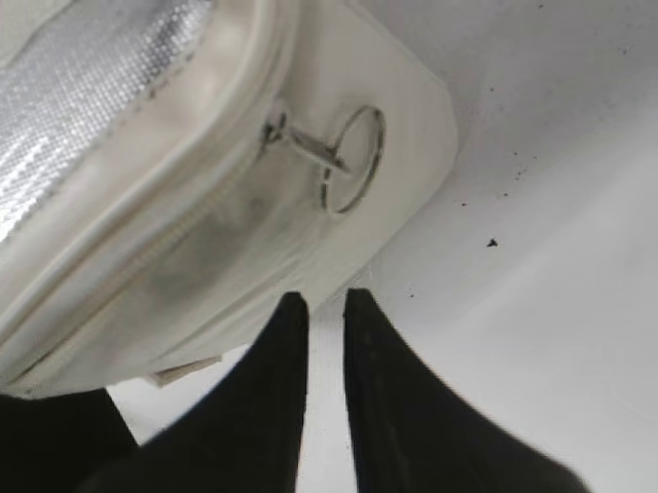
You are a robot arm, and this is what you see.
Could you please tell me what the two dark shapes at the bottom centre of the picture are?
The gripper's two fingers

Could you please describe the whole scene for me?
A pale, soft-looking fabric item with a shiny grey area and a thin ring attached to its side fills the upper left of the view. It rests on a light, smooth surface scattered with small dark specks. Two dark gripper fingers reach in from the bottom edge.

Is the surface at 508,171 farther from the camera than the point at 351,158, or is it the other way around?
The surface at 508,171.

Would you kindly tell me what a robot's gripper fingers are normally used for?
They are normally used for grasping and holding objects.

